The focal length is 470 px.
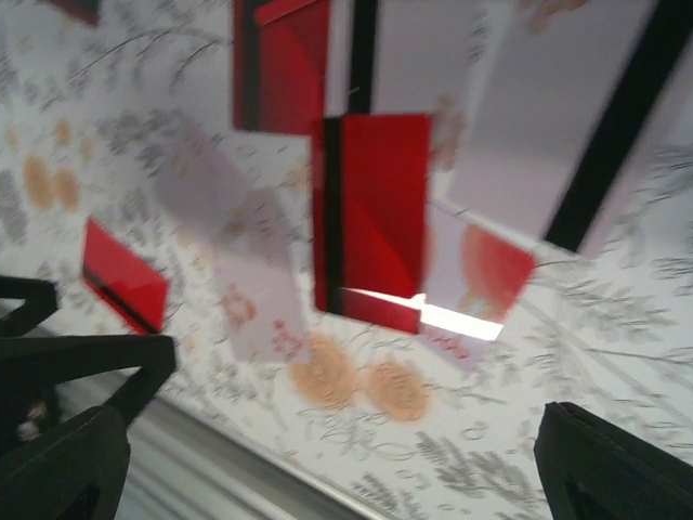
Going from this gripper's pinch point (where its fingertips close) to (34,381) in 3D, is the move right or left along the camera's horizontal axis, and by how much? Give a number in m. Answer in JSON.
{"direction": "left", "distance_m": 0.083}

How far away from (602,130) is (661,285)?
5.0 cm

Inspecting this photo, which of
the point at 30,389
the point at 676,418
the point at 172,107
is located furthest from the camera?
the point at 172,107

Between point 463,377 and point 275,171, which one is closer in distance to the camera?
point 463,377

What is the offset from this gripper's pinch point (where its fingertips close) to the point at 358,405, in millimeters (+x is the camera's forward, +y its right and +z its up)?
(120, 8, -32)

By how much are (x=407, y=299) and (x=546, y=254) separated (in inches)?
2.18

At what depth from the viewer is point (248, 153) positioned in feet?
0.712

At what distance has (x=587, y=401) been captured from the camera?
0.161 meters

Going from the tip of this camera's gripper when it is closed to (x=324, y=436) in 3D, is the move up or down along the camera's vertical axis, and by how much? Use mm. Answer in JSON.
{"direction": "down", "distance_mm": 53}

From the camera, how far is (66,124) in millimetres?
292

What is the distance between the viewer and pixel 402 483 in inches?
8.31

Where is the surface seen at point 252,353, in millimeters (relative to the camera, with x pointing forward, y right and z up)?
(245, -50, -50)

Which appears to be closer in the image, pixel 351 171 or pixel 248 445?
pixel 351 171

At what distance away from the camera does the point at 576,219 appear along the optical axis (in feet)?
0.495

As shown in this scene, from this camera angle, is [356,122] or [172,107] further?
[172,107]

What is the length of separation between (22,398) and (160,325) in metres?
0.168

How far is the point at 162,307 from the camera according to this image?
0.278 meters

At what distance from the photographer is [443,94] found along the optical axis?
164 millimetres

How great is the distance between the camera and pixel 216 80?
0.218 m

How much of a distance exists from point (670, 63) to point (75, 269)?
1.149ft

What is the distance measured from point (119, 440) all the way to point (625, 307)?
0.147 meters

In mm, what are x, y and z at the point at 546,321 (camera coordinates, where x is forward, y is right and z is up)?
(163, 69, -21)

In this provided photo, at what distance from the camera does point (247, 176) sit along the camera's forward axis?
0.220 meters

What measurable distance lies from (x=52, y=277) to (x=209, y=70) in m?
0.231

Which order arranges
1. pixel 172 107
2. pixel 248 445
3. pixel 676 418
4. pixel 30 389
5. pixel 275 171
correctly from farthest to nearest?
pixel 248 445 > pixel 172 107 > pixel 275 171 > pixel 676 418 > pixel 30 389

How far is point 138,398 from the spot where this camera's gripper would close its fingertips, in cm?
10.0

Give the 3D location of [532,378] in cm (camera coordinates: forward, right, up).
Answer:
(17.0, 6.7, -4.3)
